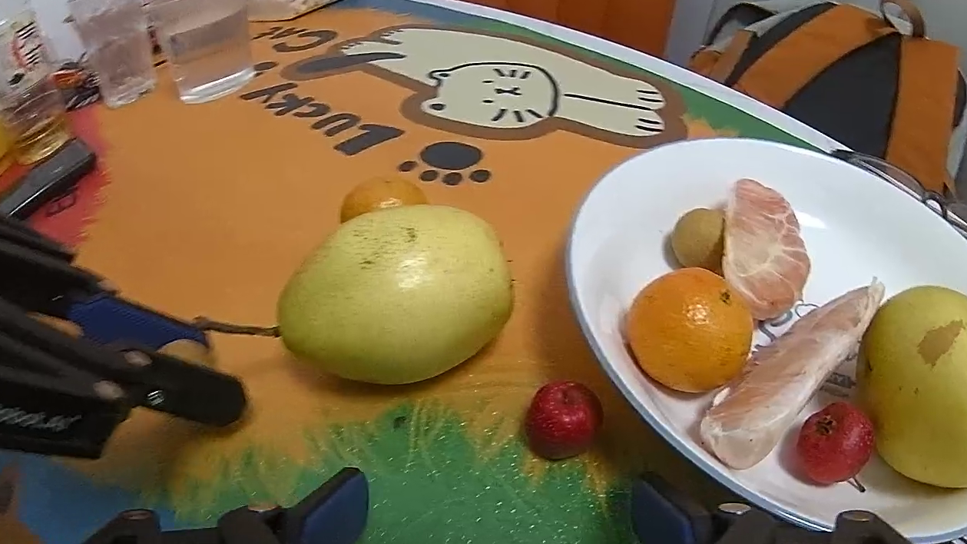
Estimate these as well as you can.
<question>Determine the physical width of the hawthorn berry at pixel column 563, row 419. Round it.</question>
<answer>2 cm</answer>
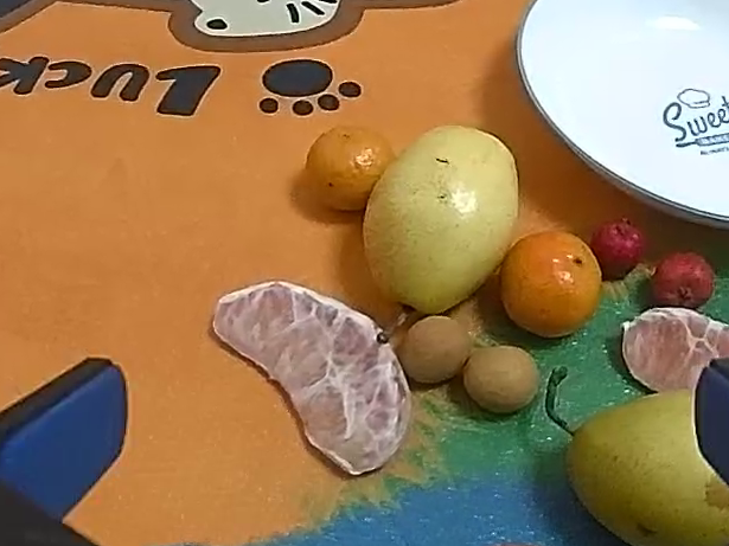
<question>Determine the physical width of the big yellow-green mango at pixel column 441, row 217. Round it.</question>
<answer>6 cm</answer>
